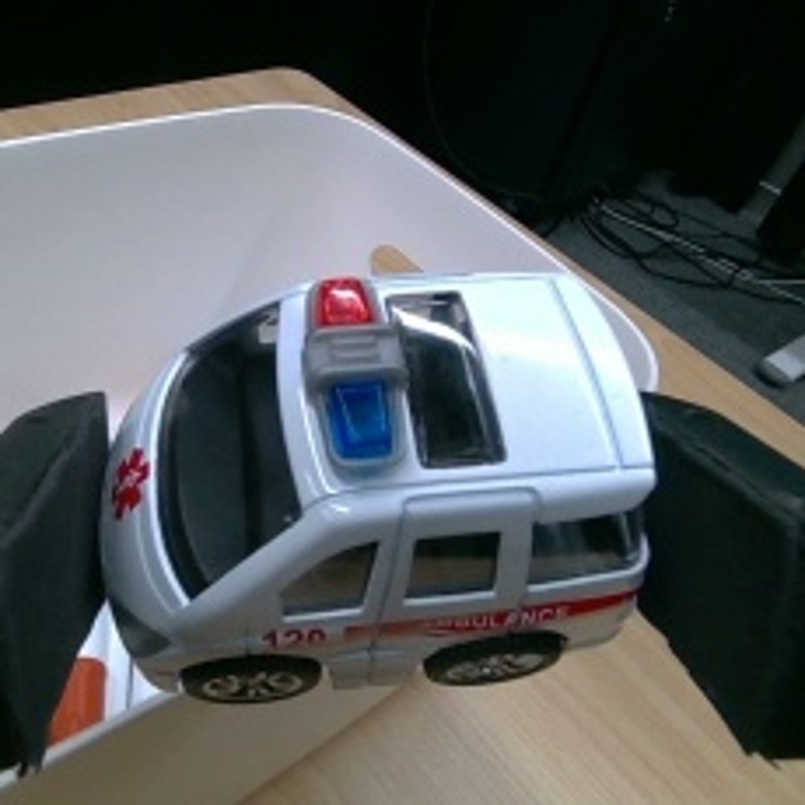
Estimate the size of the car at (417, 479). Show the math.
True size ≈ 5.9 cm
Opposite edges: (104, 505), (652, 461)
Apparent size = √((652 - 104)² + (505 - 461)²) = 550 px
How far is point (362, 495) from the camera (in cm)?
7.3
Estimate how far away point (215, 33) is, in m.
1.32
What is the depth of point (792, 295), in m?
1.82
